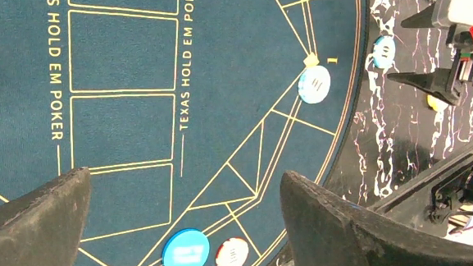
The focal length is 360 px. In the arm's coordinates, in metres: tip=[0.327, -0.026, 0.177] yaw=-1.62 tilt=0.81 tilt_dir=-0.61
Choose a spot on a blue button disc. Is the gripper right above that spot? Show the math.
Blue button disc: at (186, 249)
Where the gripper would land: (91, 119)
Offset right in the picture ≈ 0.085 m
Offset up in the picture ≈ -0.136 m
Picture right, in the arm's axes = (cos(yaw), sin(yaw)) = (cos(-1.62), sin(-1.62)) = (-0.049, -0.999)
Picture up, in the arm's axes = (-sin(yaw), cos(yaw)) = (0.999, -0.049)
Move = offset right × picture right + offset up × picture up = 0.085 × (-0.049, -0.999) + (-0.136) × (0.999, -0.049) = (-0.140, -0.078) m
Goal = tip + move = (0.327, -0.026) + (-0.140, -0.078) = (0.187, -0.104) m
Distance to move = √((-0.140)² + (-0.078)²) = 0.160 m
Lined up (within 0.02 m)? 0.160 ≥ 0.02, so no
